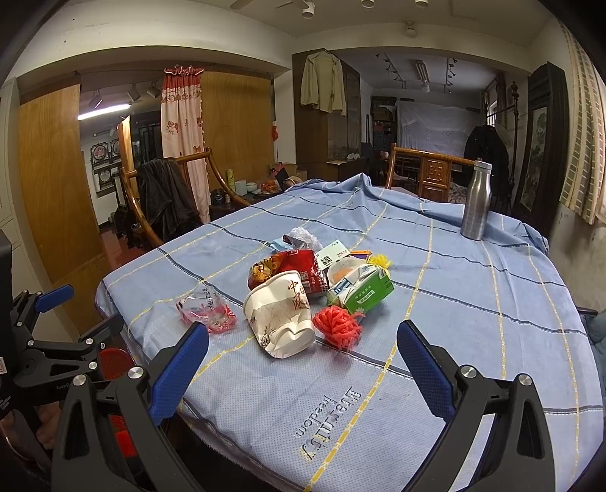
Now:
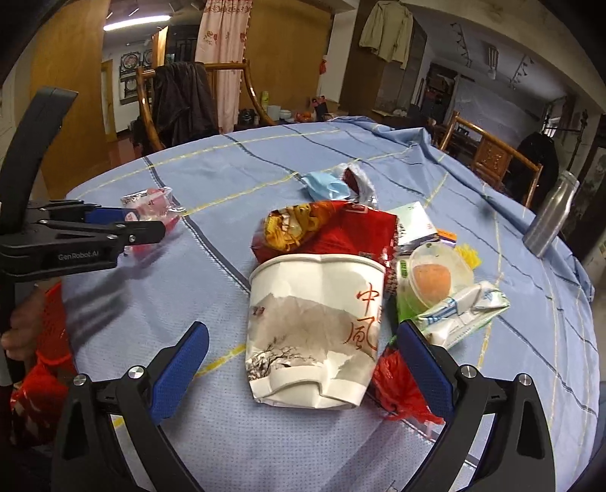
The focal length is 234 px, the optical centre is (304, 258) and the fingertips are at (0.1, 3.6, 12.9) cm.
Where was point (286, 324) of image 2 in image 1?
[267, 318]
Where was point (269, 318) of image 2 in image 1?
[258, 319]
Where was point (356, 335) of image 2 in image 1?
[296, 304]
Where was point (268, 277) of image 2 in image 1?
[250, 303]
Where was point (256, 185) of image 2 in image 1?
[242, 256]
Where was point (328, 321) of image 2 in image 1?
[283, 306]
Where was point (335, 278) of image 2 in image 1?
[275, 287]
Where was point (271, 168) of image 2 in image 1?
[249, 243]
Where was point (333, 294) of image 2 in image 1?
[278, 294]
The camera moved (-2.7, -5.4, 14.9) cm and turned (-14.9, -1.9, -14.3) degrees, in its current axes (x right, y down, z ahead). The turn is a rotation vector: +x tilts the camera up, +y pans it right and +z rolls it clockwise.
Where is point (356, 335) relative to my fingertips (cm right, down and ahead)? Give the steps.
In image 1: (296, 304)
Lens distortion: small
Corrected for the turn = (296, 304) rotated by (14.9, 1.9, 14.3) degrees = (300, 241)
Disparity in y = 241 − 335 = -94 px
Pixels from centre = 241 − 258 = -17 px
Depth = (focal length × move down − pixels from centre × move ahead) / disparity = (234 × (-5.4) − (-17) × 14.9) / (-94) = (-1263.6 − (-253.3)) / (-94) = -1010.3 / (-94) = 10.7 cm
Right of the camera ≈ 2.5 cm
Down from the camera ≈ 3.8 cm
Offset = (right, down, depth) − fingertips = (2.5, 3.8, 10.7) − (0.1, 3.6, 12.9) = (2.4, 0.2, -2.2) cm
Between the fingers? maybe
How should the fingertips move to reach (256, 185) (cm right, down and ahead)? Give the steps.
In image 1: (242, 256)
Lens distortion: small
Corrected for the turn = (242, 256) rotated by (14.9, 1.9, 14.3) degrees = (258, 179)
Disparity in y = 179 − 185 = -6 px, too small to triangulate
Depth ≈ 28.5 cm
Right of the camera ≈ -6.2 cm
Down from the camera ≈ -9.3 cm
Offset = (right, down, depth) − fingertips = (-6.2, -9.3, 28.5) − (0.1, 3.6, 12.9) = (-6.3, -12.9, 15.6) cm
Between the fingers? no
